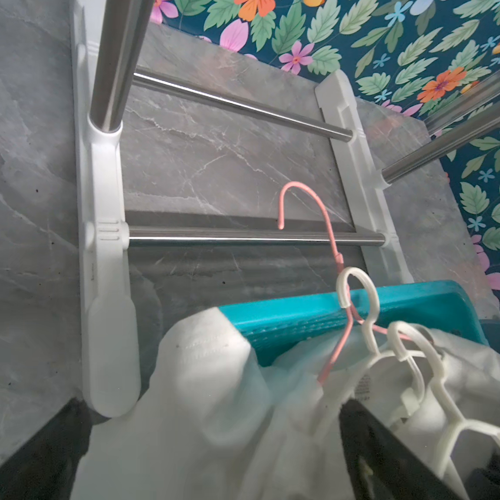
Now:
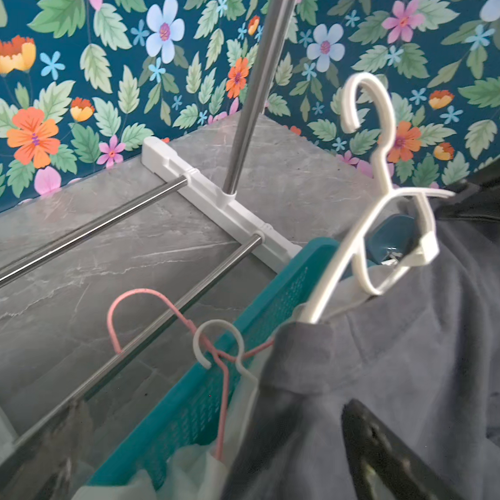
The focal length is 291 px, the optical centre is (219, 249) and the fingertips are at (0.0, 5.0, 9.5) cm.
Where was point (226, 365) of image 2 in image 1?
[353, 320]
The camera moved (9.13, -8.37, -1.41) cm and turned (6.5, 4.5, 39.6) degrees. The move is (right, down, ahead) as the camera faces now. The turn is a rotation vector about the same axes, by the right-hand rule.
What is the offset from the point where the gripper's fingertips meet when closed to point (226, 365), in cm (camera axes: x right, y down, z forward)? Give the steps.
Same point in image 1: (353, 320)
Lens distortion: small
With the camera's turn undone = (353, 320) rotated by (-6.5, -4.5, -39.6) degrees = (354, 256)
Shift in x = 354 − 226 = 128 px
Pixels from centre = 354 − 219 = 135 px
Depth = (focal length × move right − pixels from centre × move ahead) / shift = (291 × 9.13 − 135 × (-1.41)) / 128 = (2656.83 − (-190.35)) / 128 = 2847.18 / 128 = 22.2 cm
Right of the camera ≈ 0.6 cm
Down from the camera ≈ 8.3 cm
From the fingertips = (right, down, depth) − fingertips = (0.6, 8.3, 22.2) − (0.0, 5.0, 9.5) = (0.6, 3.3, 12.7) cm
Between the fingers? no
